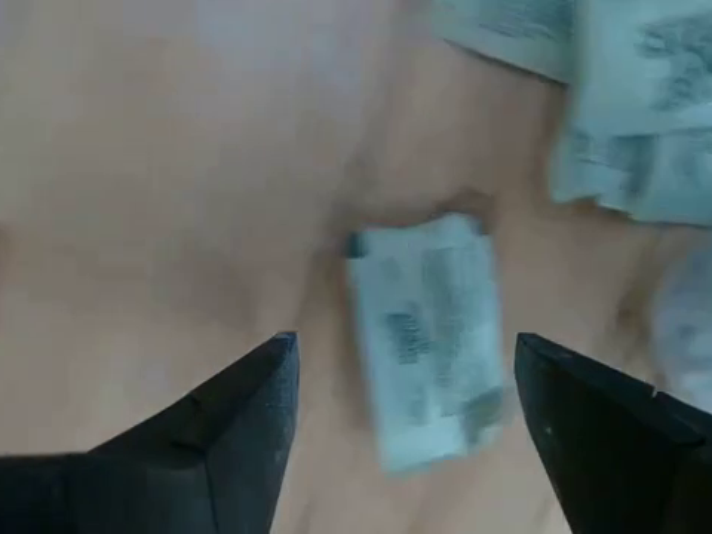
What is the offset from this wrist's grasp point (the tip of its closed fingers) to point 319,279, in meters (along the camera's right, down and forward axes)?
(-0.022, -0.016, 0.009)

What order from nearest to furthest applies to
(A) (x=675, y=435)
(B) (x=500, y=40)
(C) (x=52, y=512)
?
(C) (x=52, y=512) → (A) (x=675, y=435) → (B) (x=500, y=40)

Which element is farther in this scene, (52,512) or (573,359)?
(573,359)

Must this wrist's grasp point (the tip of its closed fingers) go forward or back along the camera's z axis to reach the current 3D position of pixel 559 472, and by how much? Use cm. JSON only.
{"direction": "back", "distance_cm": 2.2}

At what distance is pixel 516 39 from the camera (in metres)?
0.110

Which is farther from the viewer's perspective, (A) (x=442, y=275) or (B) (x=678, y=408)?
(A) (x=442, y=275)

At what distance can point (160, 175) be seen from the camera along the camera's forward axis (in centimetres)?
11.3

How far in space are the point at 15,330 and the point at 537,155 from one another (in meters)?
0.133

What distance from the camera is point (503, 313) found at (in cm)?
12.2

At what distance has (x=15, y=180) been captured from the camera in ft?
0.365

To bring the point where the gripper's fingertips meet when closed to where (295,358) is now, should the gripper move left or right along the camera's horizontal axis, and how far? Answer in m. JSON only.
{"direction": "left", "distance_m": 0.026}

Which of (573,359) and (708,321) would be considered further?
(708,321)

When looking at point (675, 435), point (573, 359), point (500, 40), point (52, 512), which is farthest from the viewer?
point (500, 40)

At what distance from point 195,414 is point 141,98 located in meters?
0.076

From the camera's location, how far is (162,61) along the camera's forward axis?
109 millimetres

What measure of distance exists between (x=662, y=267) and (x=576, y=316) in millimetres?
26

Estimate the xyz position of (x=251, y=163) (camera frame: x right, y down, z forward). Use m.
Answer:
(-0.024, -0.024, 0.113)

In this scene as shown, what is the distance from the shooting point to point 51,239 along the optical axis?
11.3 cm

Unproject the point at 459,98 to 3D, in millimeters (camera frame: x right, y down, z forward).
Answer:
(24, -40, 113)

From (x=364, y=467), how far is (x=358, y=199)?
6.9cm

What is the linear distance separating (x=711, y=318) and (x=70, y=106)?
0.167 m

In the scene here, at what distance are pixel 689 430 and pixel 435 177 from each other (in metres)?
0.074

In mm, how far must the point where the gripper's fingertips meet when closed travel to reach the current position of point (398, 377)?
15

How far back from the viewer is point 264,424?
81mm

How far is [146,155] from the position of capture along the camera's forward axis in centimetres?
11.2

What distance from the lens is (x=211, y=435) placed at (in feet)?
0.208

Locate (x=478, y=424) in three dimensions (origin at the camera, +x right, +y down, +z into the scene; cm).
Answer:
(3.2, 4.1, 12.3)
